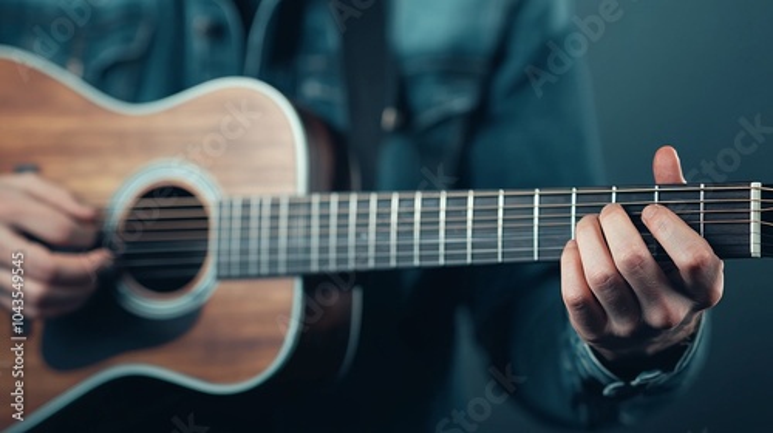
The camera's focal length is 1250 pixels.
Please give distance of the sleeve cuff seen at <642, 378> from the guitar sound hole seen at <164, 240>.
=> 44.1 centimeters
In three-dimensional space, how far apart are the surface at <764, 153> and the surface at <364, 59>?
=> 39.3 centimeters
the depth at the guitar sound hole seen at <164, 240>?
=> 113.5 centimeters
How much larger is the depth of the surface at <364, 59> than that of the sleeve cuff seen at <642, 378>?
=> 20.3 centimeters
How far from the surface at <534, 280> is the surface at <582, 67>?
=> 20.4 centimeters
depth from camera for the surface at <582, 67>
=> 116.4 centimeters
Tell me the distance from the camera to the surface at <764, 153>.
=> 110.3 centimeters
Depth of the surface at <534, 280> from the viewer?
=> 116.1 centimeters
